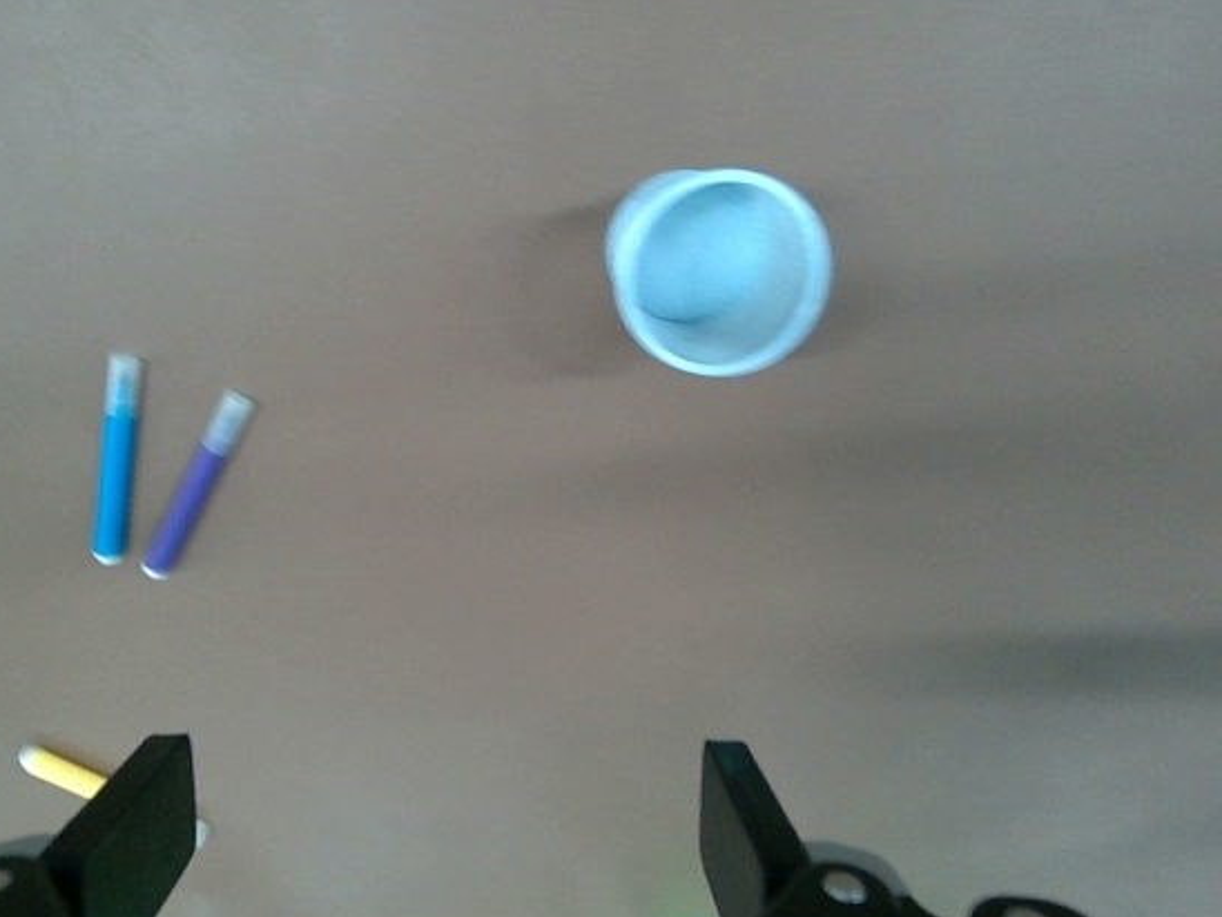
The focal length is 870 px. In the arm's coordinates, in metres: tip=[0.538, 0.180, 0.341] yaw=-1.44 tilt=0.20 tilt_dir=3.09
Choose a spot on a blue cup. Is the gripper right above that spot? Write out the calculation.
Blue cup: pixel (719, 273)
Spot straight below the gripper: (511, 360)
Gap right in the picture ≈ 0.113 m
Gap up in the picture ≈ 0.050 m
Picture right, in the arm's axes = (cos(yaw), sin(yaw)) = (cos(-1.44), sin(-1.44)) = (0.130, -0.991)
Picture up, in the arm's axes = (-sin(yaw), cos(yaw)) = (0.991, 0.130)
Move = gap right * picture right + gap up * picture up = 0.113 * (0.130, -0.991) + 0.050 * (0.991, 0.130) = (0.064, -0.105) m
New position = tip + move = (0.538, 0.180) + (0.064, -0.105) = (0.602, 0.075) m
Length of the move = sqrt(0.064^2 + (-0.105)^2) = 0.123 m
Lined up (within 0.02 m)? 0.123 >= 0.02, so no
